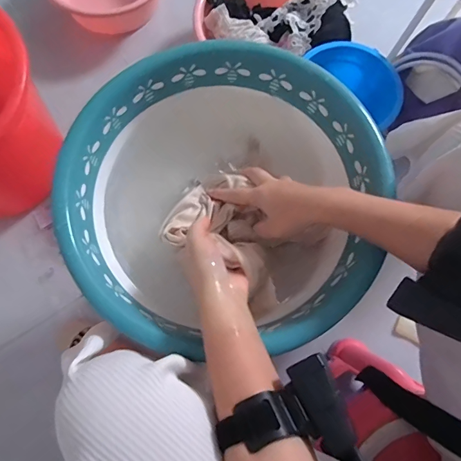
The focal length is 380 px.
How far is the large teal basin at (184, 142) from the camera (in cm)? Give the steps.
Opposite edges: (50, 194), (395, 194)
Real size ≈ 43.3 cm
Apparent size = 395 - 50 = 345 px
Distance from the camera = focal length * real size / apparent size = 380 * 43.3 / 345 = 47.7 cm
